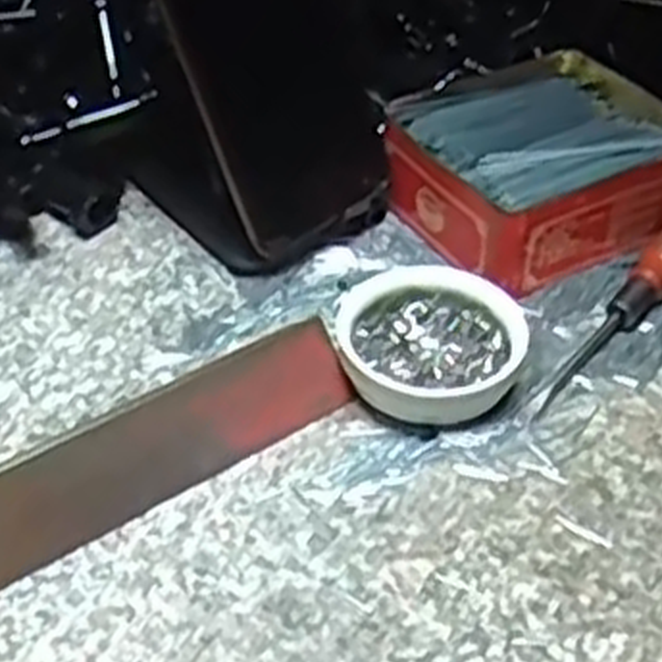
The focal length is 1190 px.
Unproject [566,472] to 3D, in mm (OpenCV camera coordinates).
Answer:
(88, 52, 448)

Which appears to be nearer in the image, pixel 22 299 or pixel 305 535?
pixel 305 535

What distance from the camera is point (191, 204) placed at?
0.56 meters

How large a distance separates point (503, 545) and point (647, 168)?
0.649 ft

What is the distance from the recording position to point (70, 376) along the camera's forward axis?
47.9 centimetres

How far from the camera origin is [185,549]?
0.42 m

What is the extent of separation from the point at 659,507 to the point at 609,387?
0.06 metres

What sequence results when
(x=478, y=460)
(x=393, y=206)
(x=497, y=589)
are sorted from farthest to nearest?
(x=393, y=206)
(x=478, y=460)
(x=497, y=589)

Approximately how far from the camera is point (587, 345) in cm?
49.8

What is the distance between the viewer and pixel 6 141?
558mm

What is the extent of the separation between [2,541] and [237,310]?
0.484ft

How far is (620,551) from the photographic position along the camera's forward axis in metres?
0.42

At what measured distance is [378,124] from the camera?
0.55m

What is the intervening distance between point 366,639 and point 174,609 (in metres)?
0.06

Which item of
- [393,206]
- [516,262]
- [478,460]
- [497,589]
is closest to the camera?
[497,589]

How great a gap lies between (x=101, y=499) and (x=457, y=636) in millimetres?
130

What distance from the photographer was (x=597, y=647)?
392mm

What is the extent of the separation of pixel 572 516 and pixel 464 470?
4.2 cm

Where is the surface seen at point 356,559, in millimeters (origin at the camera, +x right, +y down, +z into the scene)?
(9, 78, 415)

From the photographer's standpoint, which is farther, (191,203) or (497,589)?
(191,203)

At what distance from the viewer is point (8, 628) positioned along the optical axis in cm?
39.1

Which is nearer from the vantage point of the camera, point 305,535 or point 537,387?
point 305,535

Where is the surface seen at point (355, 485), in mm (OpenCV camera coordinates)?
(9, 56, 439)
